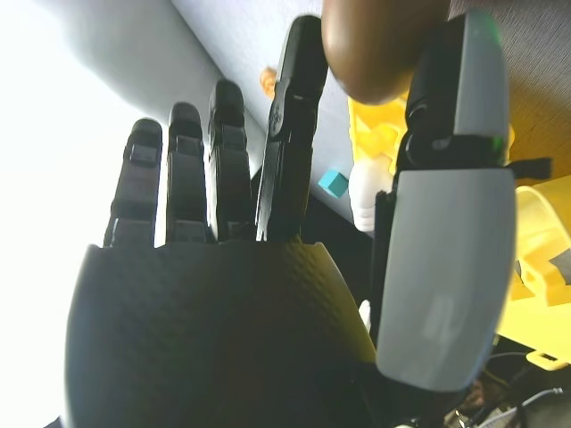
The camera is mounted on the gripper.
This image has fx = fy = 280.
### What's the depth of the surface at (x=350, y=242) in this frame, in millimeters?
713 mm

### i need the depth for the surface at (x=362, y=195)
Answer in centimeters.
21.3 cm

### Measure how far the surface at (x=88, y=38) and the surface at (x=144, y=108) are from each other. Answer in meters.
0.083 m

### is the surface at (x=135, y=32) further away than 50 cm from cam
no

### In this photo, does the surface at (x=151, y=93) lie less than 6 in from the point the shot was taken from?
no

